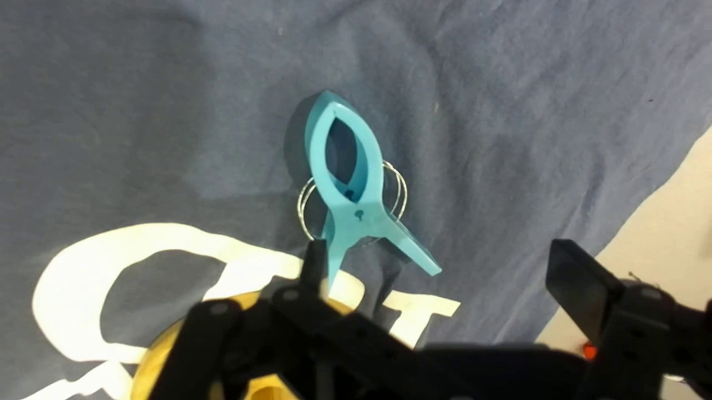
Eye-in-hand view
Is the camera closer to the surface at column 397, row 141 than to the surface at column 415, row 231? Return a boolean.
True
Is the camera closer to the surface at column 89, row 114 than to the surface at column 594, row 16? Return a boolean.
True
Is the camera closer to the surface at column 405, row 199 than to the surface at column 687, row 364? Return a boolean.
False
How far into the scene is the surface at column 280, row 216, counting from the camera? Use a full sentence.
The surface at column 280, row 216 appears at a camera distance of 9 inches.
